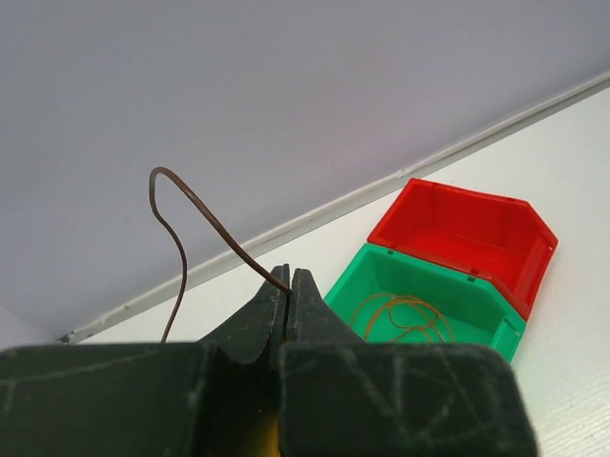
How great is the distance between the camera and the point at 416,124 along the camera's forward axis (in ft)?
1.923

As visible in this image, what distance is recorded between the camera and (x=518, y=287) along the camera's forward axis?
1.254 feet

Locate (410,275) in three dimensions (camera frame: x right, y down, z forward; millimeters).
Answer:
(112, 46, 408)

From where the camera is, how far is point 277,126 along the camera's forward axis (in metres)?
0.505

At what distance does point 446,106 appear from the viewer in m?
0.585

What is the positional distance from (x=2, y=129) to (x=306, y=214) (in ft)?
1.311

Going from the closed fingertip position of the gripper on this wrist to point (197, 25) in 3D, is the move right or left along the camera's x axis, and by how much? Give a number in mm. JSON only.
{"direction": "left", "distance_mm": 112}

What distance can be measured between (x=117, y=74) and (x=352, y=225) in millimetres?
358

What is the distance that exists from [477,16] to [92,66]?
19.21 inches

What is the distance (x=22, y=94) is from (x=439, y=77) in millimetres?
524

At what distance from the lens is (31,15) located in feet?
1.130

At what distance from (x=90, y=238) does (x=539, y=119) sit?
2.379ft

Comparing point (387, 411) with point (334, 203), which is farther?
point (334, 203)

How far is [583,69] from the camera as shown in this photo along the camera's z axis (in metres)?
0.638

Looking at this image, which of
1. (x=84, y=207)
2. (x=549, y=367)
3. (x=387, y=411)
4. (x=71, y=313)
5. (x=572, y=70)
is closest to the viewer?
(x=387, y=411)

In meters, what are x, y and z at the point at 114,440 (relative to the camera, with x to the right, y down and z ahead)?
(-0.015, 0.016, 0.029)

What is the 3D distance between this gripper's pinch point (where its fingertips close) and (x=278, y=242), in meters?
0.451

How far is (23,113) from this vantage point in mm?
390

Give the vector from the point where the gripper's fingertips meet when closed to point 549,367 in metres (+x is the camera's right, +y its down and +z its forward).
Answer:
(0.243, 0.115, 0.213)

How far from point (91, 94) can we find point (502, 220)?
0.486 metres

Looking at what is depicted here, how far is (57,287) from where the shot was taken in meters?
0.538

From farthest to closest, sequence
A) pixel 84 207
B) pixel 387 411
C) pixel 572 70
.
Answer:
1. pixel 572 70
2. pixel 84 207
3. pixel 387 411

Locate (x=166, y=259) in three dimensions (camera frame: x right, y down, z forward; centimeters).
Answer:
(-22.1, 4.0, 58.0)

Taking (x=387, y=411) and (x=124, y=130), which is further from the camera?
(x=124, y=130)

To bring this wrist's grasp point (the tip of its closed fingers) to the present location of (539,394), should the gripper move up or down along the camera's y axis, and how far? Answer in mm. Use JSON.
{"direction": "down", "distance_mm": 136}

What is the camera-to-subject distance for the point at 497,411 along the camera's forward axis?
0.030 m

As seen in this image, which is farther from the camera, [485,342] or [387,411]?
[485,342]
